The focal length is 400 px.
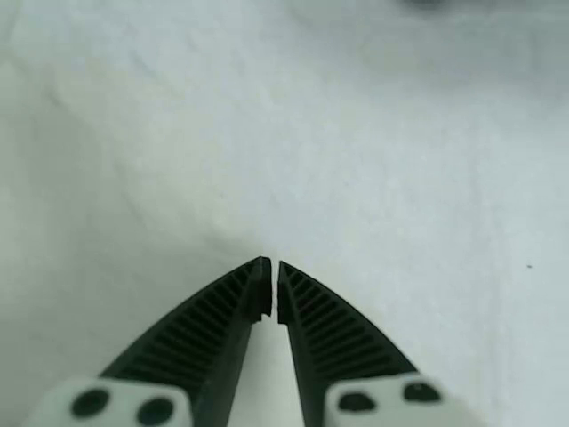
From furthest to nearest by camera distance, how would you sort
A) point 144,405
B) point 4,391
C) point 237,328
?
point 4,391
point 237,328
point 144,405

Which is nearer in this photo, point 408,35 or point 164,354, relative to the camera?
point 164,354

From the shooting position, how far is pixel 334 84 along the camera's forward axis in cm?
15.4

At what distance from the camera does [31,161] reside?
0.147 meters

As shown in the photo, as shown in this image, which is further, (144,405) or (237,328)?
(237,328)

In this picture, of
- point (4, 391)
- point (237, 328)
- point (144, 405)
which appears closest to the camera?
point (144, 405)

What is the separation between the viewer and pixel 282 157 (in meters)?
0.149

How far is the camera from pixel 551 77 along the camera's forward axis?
15.5 centimetres

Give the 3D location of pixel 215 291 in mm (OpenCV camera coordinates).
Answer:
(-22, 22, 112)

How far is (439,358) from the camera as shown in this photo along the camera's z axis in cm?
13.9

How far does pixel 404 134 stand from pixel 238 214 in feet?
0.226

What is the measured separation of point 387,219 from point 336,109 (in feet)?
0.149

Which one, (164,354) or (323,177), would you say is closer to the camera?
(164,354)

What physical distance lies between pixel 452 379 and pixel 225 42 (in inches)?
5.83

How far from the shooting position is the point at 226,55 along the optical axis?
6.06 inches

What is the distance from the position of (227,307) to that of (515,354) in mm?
103

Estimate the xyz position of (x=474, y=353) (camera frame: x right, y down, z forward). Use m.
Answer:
(0.063, 0.049, 0.140)

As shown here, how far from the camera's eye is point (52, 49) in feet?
0.502

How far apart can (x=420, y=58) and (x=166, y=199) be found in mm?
110

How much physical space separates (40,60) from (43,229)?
0.064 meters

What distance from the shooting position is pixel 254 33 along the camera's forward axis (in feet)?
0.510

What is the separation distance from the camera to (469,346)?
14.0cm

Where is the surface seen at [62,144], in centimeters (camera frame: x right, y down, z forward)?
(-8.5, -2.5, 14.8)
